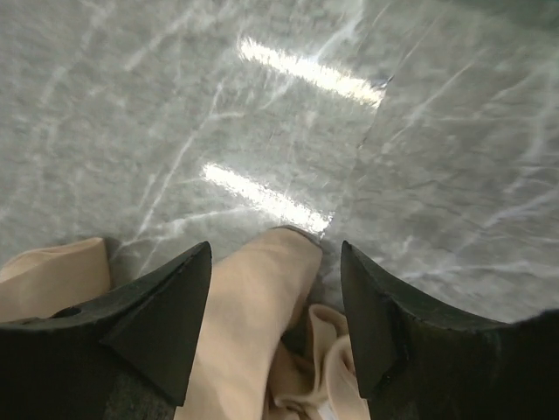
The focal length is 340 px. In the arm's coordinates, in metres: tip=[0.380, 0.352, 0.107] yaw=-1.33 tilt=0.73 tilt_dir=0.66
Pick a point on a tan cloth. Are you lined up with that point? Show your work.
Tan cloth: pixel (45, 280)
Going straight down, the gripper lands at: (327, 206)
Offset right in the image: about -0.207 m
Offset up in the image: about -0.062 m
Image right, in the arm's axes = (cos(yaw), sin(yaw)) = (cos(-1.33), sin(-1.33)) = (0.238, -0.971)
Image up, in the arm's axes = (-sin(yaw), cos(yaw)) = (0.971, 0.238)
Move = offset right * image right + offset up * image up = -0.207 * (0.238, -0.971) + (-0.062) * (0.971, 0.238) = (-0.109, 0.186) m
Target = tip + move = (0.380, 0.352) + (-0.109, 0.186) = (0.271, 0.538) m
Length of the move = sqrt((-0.109)^2 + 0.186^2) = 0.216 m
Lined up (within 0.02 m)? 0.216 >= 0.02, so no
